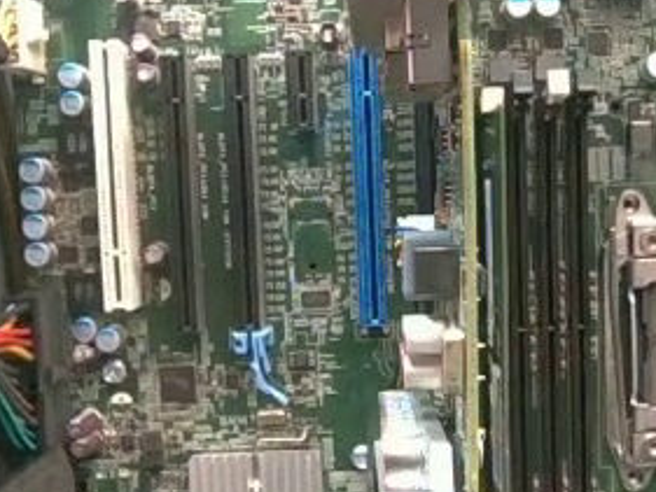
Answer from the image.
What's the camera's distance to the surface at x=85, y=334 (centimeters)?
30.3
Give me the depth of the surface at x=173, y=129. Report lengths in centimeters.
30.1
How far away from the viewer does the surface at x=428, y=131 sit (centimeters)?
30.2
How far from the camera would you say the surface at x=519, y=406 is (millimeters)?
304
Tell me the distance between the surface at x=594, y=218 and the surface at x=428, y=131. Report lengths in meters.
0.063
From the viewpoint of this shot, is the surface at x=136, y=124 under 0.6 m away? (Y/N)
Y
